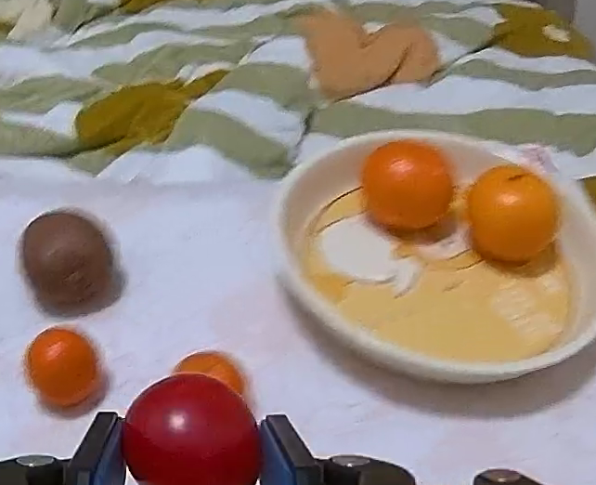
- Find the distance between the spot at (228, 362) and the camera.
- 309 mm.
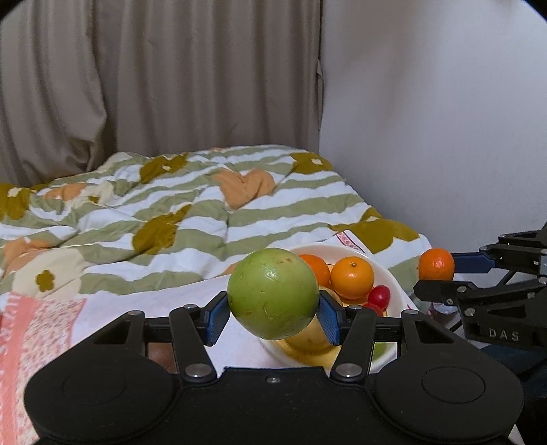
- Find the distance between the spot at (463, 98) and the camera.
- 502 mm.
